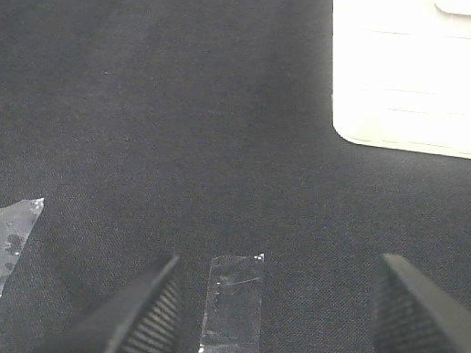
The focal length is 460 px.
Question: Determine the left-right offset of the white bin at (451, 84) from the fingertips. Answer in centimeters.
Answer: right: 14.9 cm

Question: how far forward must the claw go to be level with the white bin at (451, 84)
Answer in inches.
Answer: 10.7 in

